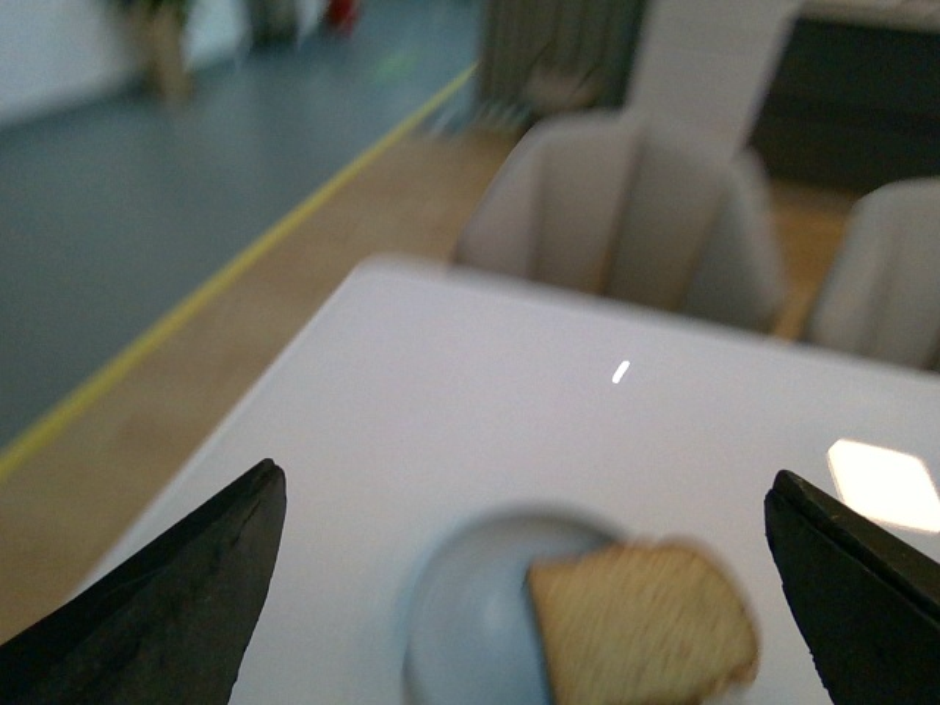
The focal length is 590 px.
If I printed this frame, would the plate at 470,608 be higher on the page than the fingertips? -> no
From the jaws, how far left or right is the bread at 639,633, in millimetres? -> right 102
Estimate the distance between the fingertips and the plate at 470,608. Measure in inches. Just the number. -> 13.8
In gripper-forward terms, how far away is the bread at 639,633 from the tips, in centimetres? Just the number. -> 15.9
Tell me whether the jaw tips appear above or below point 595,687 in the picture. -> above
